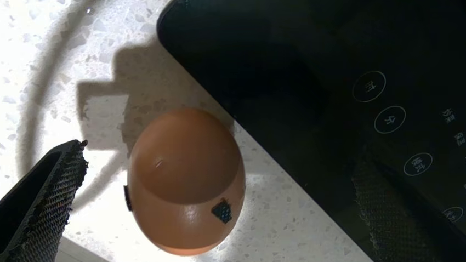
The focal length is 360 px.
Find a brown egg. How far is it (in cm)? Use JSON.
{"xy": [186, 189], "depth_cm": 11.5}
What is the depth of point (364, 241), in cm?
18.2
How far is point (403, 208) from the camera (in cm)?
9.3
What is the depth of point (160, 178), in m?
0.116
